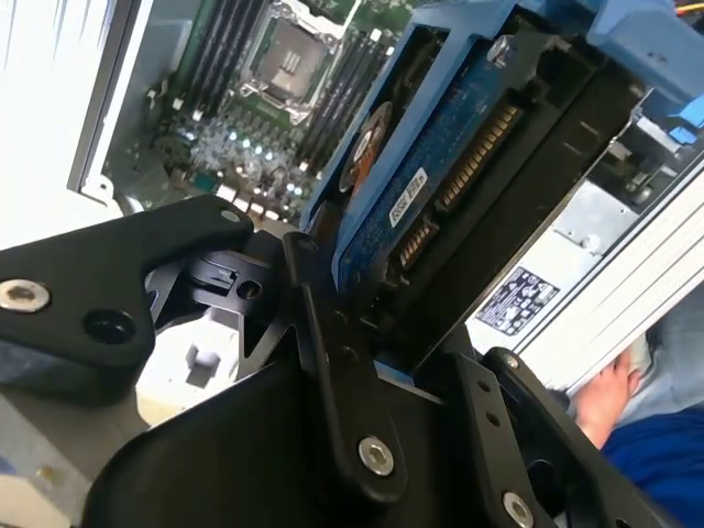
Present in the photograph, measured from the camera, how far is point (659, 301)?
0.39 meters

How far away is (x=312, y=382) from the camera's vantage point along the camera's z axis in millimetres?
74

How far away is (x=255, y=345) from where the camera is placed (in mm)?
102

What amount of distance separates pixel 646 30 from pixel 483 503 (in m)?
0.08

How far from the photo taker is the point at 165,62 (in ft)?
1.31

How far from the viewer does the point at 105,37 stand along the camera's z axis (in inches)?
10.92

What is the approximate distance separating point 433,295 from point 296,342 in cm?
3.2

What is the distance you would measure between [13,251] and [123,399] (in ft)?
0.10

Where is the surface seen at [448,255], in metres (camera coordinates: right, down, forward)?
(0.021, -0.003, 0.093)

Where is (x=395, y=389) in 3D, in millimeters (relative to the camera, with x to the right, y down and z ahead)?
(9, 25, 90)

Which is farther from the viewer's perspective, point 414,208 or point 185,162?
point 185,162

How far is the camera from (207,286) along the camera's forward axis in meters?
0.10

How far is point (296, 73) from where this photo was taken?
1.393 ft

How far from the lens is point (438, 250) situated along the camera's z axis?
94 millimetres

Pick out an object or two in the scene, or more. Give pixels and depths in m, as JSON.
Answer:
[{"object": "disk", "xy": [440, 166], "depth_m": 0.096}]

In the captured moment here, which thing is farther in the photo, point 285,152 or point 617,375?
point 617,375

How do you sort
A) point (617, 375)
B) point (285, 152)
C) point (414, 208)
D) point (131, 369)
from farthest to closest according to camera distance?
point (617, 375), point (285, 152), point (414, 208), point (131, 369)

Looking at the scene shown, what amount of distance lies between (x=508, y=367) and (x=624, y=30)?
0.08 m
